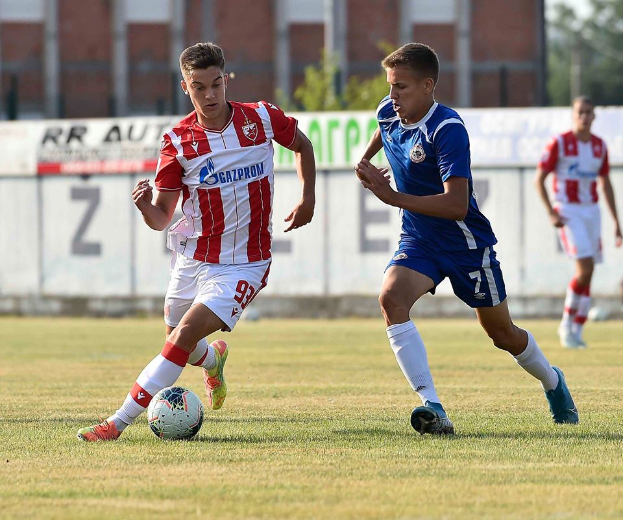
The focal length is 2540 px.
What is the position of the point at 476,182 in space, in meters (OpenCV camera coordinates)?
(2.71, -1.27, 41.84)

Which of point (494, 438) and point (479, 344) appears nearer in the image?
point (494, 438)

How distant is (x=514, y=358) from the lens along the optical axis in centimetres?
1478

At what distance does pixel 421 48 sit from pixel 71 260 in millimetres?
32008

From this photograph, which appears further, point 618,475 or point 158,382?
point 158,382

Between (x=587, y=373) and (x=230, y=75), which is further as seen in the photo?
(x=587, y=373)

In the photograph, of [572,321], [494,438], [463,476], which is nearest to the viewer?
[463,476]

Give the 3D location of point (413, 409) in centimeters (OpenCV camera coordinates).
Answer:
(59, 87, 1473)

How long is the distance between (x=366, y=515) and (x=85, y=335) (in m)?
24.8

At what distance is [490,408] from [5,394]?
4.15 meters

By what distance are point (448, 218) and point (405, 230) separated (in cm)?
94

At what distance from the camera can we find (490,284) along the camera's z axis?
14.1m

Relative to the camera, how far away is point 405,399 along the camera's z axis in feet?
57.5

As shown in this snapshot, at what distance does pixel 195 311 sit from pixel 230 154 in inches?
43.7

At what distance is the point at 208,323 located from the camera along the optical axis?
13.6 m

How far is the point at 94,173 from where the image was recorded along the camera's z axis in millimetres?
45156

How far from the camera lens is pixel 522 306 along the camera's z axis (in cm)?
4103

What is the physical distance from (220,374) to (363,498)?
6.21 m

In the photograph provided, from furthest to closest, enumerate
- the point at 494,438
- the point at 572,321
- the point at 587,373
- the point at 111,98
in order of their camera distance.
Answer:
the point at 111,98 > the point at 572,321 > the point at 587,373 > the point at 494,438

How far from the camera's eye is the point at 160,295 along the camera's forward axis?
4434cm

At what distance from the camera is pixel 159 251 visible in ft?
146

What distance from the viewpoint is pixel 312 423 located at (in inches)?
585

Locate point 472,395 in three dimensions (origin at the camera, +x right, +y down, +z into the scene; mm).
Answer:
(1125, 950, 17828)
